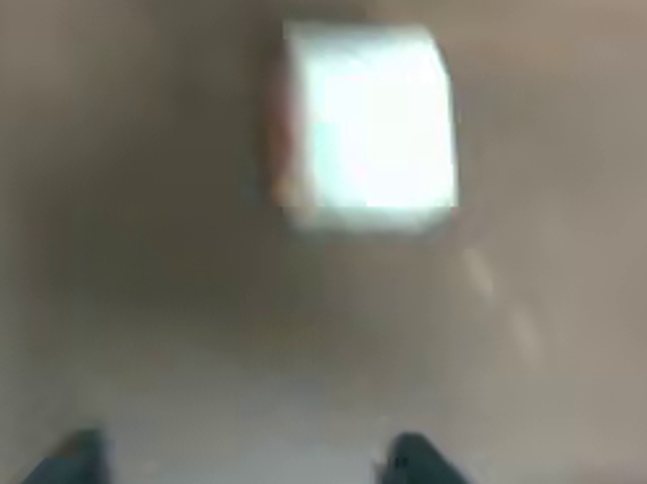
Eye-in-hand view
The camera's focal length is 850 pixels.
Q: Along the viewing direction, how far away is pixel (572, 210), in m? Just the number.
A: 0.200
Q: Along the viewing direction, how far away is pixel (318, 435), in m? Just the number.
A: 0.181
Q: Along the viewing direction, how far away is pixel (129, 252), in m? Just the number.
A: 0.177
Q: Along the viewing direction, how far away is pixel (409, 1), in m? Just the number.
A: 0.199
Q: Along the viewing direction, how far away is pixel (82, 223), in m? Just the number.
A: 0.176
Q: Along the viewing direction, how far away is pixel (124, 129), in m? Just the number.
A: 0.180
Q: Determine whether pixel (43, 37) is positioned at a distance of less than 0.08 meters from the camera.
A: Nope
